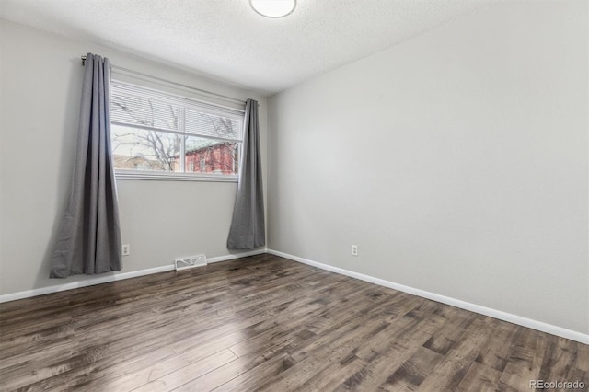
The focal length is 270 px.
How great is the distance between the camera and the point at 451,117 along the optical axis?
2365mm

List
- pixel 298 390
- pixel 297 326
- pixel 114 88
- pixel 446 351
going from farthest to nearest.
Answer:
pixel 114 88 → pixel 297 326 → pixel 446 351 → pixel 298 390

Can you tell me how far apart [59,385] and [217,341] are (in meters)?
0.79

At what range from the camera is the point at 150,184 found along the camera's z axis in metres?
3.18

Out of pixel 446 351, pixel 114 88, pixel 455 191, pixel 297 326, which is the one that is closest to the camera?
pixel 446 351

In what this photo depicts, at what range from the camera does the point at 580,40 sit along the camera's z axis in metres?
1.80

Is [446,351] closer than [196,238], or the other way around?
[446,351]

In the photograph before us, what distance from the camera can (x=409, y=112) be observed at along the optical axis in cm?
263

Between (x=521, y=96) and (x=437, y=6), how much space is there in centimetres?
96

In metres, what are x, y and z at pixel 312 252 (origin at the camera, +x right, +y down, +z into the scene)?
(0.24, 0.76, 3.61)

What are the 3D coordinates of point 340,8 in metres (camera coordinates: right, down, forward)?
(0.38, -1.52, 2.19)

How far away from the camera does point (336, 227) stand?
130 inches

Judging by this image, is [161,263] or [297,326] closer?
[297,326]

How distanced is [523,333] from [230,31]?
337cm

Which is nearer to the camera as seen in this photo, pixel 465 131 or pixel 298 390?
pixel 298 390

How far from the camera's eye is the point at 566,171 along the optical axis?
1.85 meters

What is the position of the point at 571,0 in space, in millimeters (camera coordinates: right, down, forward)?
(1874, -1321, 1824)

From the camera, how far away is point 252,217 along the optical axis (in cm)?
396

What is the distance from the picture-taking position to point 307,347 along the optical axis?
170 cm

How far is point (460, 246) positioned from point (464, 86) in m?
1.36

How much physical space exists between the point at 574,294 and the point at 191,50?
12.6 feet

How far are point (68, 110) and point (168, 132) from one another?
37.6 inches

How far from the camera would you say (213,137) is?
3.75 metres
